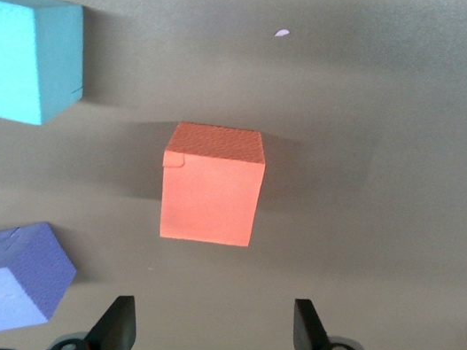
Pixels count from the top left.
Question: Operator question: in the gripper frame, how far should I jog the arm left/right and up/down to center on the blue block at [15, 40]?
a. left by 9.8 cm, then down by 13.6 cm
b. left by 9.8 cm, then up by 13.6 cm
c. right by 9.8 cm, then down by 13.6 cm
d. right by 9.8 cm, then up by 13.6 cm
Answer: b

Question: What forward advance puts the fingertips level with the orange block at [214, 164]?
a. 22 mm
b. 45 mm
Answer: b

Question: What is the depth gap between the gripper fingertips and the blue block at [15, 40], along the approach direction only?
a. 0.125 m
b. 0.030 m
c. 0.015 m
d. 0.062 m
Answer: c

